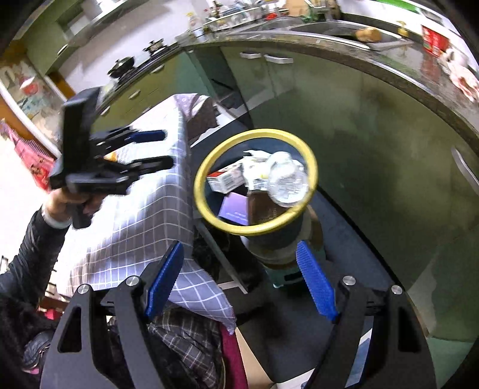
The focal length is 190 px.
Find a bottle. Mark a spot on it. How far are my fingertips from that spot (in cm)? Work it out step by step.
Where the fingertips would meet: at (239, 247), depth ≈ 12.9 cm
Bottle: at (288, 187), depth ≈ 25.7 cm
Forward = object depth - fingertip depth = 25.7 - 12.9 = 12.8 cm
Right of the fingertips ≈ 7.1 cm
Down from the fingertips ≈ -5.1 cm
Straight-line distance = sqrt(forward^2 + right^2 + down^2) = sqrt(12.8^2 + 7.1^2 + (-5.1)^2) = 15.5 cm
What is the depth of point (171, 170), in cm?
35.7
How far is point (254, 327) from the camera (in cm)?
73.2
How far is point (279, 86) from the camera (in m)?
0.603
